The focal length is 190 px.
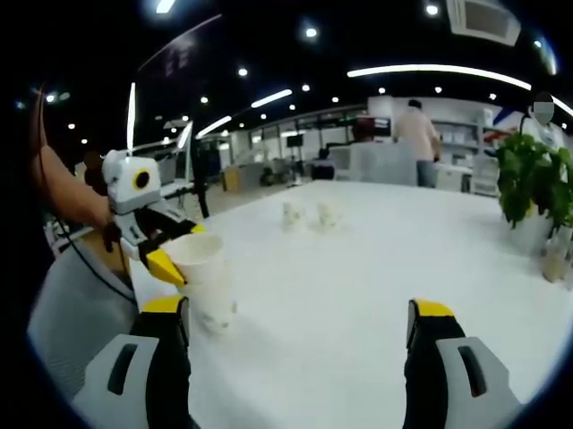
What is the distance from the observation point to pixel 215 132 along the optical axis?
17.086ft

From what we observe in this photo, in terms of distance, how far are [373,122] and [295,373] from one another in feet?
10.48

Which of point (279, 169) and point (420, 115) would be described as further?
point (279, 169)

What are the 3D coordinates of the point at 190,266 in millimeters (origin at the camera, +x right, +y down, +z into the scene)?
(-100, 47, 156)

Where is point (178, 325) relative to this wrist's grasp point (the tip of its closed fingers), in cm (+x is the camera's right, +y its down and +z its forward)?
(-6.6, -0.4, -6.2)

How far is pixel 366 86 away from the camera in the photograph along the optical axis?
149.76 inches

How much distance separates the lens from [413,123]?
1.75m

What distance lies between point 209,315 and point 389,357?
0.21m

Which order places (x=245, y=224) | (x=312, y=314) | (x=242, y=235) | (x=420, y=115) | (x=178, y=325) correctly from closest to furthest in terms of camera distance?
(x=178, y=325) < (x=312, y=314) < (x=242, y=235) < (x=245, y=224) < (x=420, y=115)

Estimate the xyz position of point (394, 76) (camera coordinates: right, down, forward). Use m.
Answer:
(2.326, -3.331, 3.076)

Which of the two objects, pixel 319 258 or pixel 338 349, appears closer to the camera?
pixel 338 349

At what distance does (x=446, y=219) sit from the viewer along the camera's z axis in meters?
0.46

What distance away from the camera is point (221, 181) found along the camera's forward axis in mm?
5637

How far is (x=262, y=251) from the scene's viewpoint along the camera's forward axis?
1.376 ft

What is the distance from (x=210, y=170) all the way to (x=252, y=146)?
4.999 ft

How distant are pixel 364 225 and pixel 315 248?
0.583ft

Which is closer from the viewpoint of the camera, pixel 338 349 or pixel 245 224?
pixel 338 349

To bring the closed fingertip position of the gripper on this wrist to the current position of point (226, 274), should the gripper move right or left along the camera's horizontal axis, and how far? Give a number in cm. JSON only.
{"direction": "left", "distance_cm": 8.6}

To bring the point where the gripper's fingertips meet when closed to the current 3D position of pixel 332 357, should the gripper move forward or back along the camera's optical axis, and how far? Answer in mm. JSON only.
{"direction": "forward", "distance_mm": 35}

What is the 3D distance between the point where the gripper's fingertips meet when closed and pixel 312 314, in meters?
0.13

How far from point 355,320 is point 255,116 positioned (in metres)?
6.36

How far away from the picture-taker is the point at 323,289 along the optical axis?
281mm

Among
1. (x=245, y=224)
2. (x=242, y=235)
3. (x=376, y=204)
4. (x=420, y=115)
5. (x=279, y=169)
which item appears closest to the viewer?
(x=242, y=235)

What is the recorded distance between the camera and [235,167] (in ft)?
17.32

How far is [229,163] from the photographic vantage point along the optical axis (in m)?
5.55

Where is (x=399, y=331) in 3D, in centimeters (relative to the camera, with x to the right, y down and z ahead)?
(12.8, 13.9, 17.6)

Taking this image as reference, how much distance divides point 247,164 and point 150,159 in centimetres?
565.5
